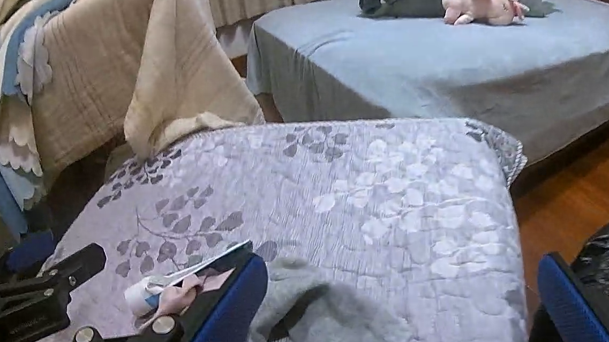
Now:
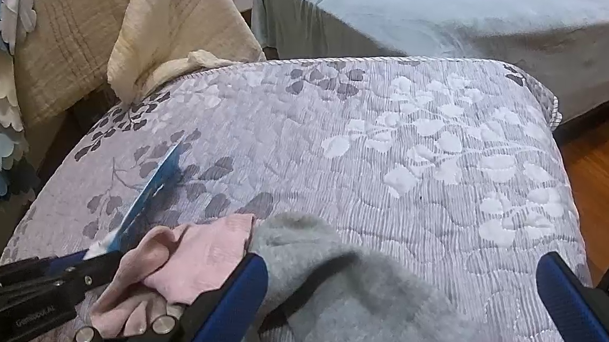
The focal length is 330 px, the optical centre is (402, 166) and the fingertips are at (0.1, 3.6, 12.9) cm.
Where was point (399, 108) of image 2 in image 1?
[375, 169]
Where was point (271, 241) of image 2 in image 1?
[273, 277]
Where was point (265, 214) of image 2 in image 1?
[271, 257]
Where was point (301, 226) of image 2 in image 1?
[295, 267]
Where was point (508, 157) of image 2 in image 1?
[459, 207]
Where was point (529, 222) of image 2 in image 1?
[470, 260]
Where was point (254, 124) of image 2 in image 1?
[257, 182]
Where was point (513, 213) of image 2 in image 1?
[458, 253]
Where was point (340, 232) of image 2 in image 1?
[328, 270]
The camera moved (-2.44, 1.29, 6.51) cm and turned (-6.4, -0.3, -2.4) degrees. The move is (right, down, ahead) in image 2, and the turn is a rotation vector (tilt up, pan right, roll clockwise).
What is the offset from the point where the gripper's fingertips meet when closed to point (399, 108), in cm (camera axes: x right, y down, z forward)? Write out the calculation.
Match in image 1: (375, 169)
Lens distortion: small
With the camera's turn undone = (375, 169) rotated by (6.4, 0.3, 2.4) degrees = (377, 131)
Shift in y = 131 − 108 = 23 px
Pixels from centre = 131 − 166 = -35 px
Depth = (focal length × move down − pixels from centre × move ahead) ÷ shift = (330 × 1.29 − (-35) × 6.51) ÷ 23 = (425.7 − (-227.85)) ÷ 23 = 653.55 ÷ 23 = 28.4 cm
Right of the camera = (x − centre x) × depth ÷ focal length = (399 − 402) × 28.4 ÷ 330 = -0.3 cm
Down from the camera = (y − centre y) × depth ÷ focal length = (108 − 166) × 28.4 ÷ 330 = -5.0 cm
Offset = (right, down, depth) − fingertips = (-0.3, -5.0, 28.4) − (0.1, 3.6, 12.9) = (-0.4, -8.6, 15.5) cm
Would closing now pinch that exact spot? no
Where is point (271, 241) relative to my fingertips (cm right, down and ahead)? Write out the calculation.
Match in image 1: (273, 277)
Lens distortion: too large to triangulate
Depth ≈ 14.1 cm
Right of the camera ≈ -6.1 cm
Down from the camera ≈ 3.4 cm
Offset = (right, down, depth) − fingertips = (-6.1, 3.4, 14.1) − (0.1, 3.6, 12.9) = (-6.2, -0.2, 1.2) cm
Would closing now pinch that exact spot? no
